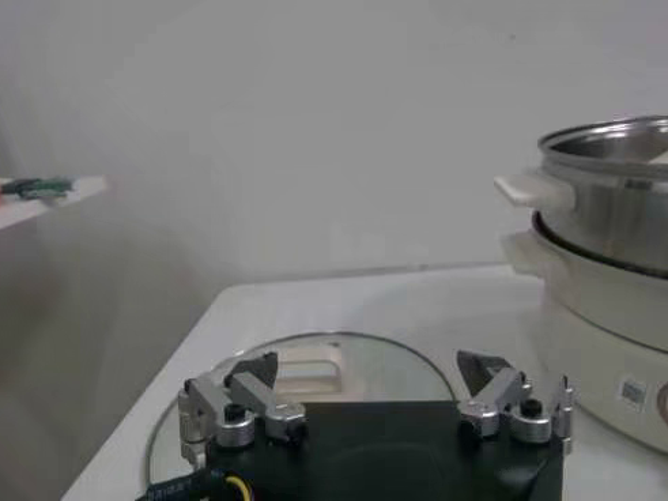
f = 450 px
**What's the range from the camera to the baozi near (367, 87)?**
Not in view.

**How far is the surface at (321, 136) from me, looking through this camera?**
Approximately 655 millimeters.

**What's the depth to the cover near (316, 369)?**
Approximately 395 millimeters.

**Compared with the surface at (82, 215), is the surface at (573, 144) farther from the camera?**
No.

